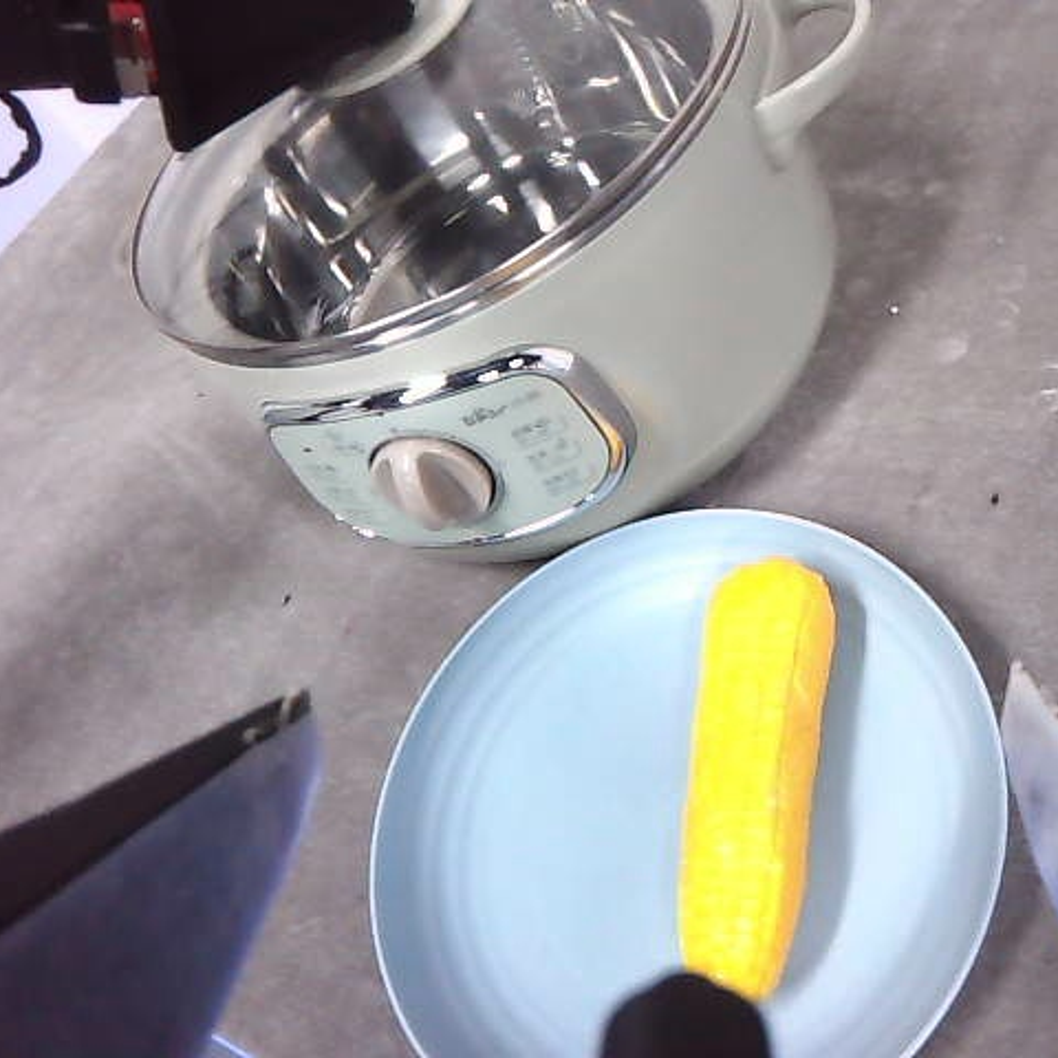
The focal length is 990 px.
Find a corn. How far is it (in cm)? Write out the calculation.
Location: (759, 774)
Edges: (726, 983), (779, 558)
Apparent size = sqrt((779 - 726)^2 + (983 - 558)^2) = 428 px
Physical size ≈ 12.3 cm
Distance = focal length * physical size / apparent size = 990 * 12.3 / 428 = 28.5 cm
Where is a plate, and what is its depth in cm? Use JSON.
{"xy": [499, 814], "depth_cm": 33.8}
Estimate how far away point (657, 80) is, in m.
0.421
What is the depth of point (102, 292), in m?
0.666
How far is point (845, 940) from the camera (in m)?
0.278
